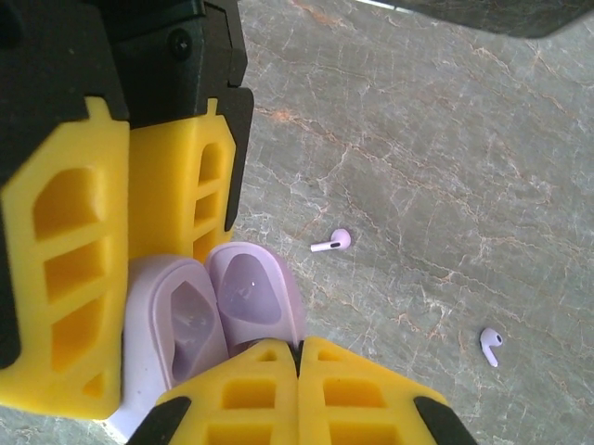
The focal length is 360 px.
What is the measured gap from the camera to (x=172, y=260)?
0.243 feet

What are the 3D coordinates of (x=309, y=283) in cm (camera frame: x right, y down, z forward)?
(0.7, 5.1, 28.9)

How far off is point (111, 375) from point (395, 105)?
0.309 metres

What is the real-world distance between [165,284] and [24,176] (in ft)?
0.104

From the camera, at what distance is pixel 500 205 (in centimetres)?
32.8

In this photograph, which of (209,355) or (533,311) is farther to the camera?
(533,311)

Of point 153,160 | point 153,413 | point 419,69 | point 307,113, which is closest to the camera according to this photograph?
point 153,413

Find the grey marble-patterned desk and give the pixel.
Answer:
[445, 139]

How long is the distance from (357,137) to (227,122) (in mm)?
240

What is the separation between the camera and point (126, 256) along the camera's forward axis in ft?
0.213

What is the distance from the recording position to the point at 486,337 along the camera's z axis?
11.88 inches

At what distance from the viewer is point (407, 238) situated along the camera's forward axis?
0.308m

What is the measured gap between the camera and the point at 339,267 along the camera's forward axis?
294 millimetres

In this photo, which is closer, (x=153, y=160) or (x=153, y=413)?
(x=153, y=413)

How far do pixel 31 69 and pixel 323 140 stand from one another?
10.70 inches

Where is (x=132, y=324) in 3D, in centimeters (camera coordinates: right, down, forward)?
(-3.2, 2.0, 6.8)

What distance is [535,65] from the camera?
13.95 inches

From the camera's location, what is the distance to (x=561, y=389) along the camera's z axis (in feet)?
1.041
